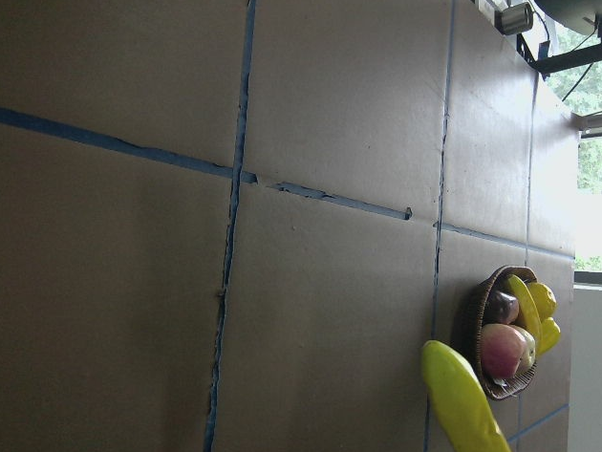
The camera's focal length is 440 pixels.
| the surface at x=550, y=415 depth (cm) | 108.9 |
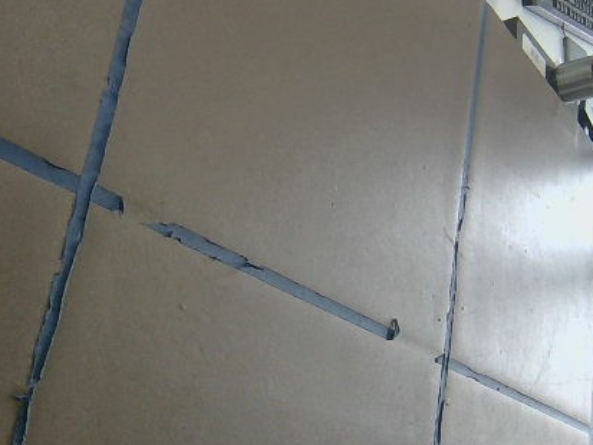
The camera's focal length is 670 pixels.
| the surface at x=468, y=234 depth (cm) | 67.6 |
